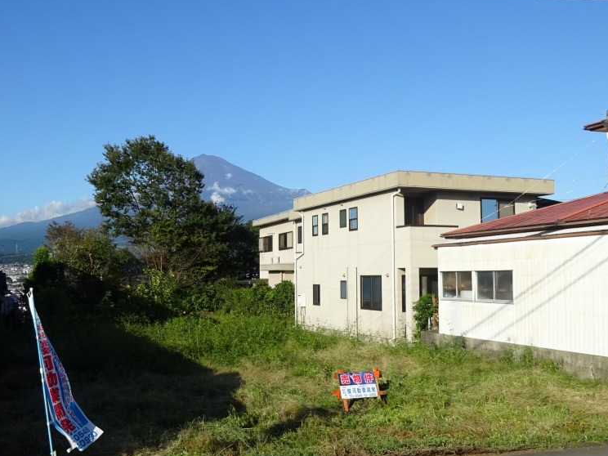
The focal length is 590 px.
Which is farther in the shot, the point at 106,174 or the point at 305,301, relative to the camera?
the point at 106,174

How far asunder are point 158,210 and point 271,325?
55.7ft

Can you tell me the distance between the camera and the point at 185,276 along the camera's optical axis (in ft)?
99.4

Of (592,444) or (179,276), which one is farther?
(179,276)

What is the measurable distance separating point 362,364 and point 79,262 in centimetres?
1901

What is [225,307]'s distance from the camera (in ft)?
87.2

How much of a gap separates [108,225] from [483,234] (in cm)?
2405

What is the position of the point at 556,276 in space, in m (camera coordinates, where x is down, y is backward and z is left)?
(1.00, -12.44, -5.12)

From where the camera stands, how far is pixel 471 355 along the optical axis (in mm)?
14166

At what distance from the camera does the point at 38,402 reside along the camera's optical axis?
10.5 metres

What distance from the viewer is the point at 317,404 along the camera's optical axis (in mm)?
9940

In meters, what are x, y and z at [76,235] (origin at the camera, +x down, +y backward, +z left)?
(0.49, -36.21, 14.27)

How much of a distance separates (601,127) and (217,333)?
11.2m

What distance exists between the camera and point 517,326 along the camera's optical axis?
13442 millimetres

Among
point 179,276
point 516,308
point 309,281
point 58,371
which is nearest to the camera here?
point 58,371

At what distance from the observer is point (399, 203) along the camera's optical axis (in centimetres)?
1808

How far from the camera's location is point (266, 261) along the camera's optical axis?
30.4 meters

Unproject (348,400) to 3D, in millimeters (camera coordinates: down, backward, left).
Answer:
(2819, -9653, -720)

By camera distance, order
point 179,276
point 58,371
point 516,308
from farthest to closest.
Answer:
1. point 179,276
2. point 516,308
3. point 58,371

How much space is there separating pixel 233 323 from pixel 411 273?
6030mm

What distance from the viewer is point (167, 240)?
1232 inches

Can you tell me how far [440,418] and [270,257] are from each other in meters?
21.5

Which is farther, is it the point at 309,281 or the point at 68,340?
the point at 309,281
